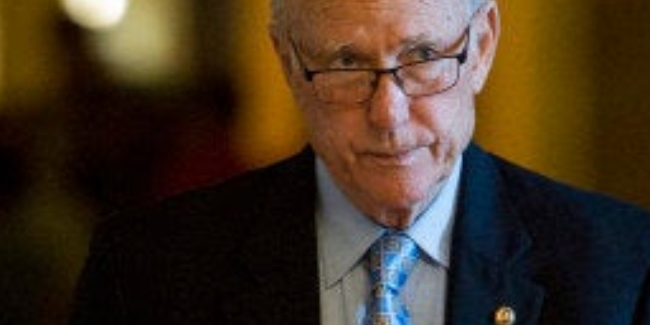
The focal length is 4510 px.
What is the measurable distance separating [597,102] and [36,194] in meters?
2.69

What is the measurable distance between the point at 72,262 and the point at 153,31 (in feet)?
40.4

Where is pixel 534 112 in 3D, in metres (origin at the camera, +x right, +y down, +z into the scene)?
(0.72, -0.17, 15.41)

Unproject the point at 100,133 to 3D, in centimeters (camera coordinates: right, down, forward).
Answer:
(-83, -11, 1676)

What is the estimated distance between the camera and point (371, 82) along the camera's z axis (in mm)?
3709

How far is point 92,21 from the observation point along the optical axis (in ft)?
75.0

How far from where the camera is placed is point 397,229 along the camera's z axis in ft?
12.7

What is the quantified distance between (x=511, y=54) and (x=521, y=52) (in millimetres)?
78

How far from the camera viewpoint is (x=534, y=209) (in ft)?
13.0

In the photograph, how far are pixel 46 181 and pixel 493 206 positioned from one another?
37.8 feet

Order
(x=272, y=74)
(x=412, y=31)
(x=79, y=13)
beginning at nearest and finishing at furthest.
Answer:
(x=412, y=31)
(x=272, y=74)
(x=79, y=13)

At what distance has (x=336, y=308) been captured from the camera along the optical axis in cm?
386

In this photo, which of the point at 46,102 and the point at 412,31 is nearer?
the point at 412,31

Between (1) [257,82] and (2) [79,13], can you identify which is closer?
(1) [257,82]

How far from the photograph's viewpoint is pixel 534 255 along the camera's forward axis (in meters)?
3.88

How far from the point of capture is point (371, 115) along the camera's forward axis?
3.70m

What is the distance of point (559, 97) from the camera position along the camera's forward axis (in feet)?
50.5

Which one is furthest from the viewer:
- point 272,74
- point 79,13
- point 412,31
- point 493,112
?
point 79,13

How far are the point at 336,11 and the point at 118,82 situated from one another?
753 inches

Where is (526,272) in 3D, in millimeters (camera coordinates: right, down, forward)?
(173, 94, 3851)

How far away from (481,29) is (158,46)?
2126 cm

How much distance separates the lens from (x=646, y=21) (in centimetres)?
1489
